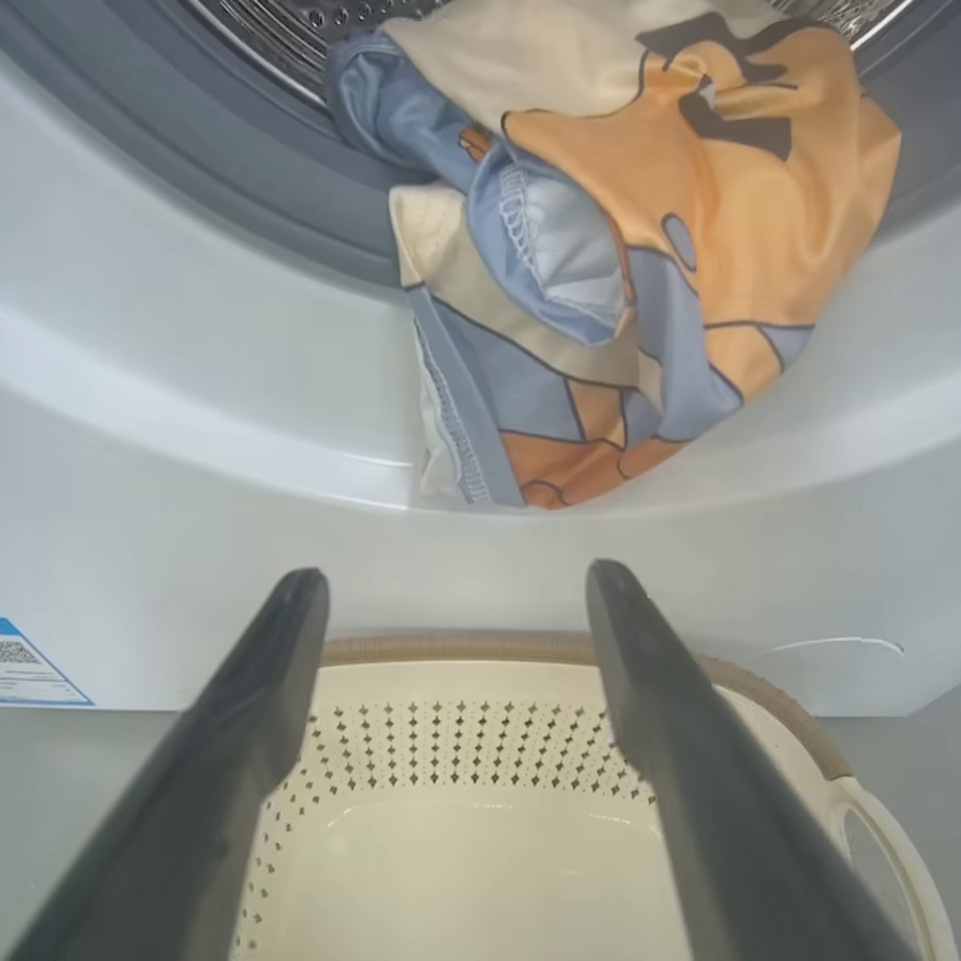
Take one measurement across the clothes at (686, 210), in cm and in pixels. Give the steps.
Actual size ≈ 12.8 cm
Edges: (401, 281), (897, 158)
Size in the image = √((897 - 401)² + (281 - 158)²) = 511 px
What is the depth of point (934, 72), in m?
0.166
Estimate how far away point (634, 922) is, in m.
0.345
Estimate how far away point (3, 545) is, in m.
0.248
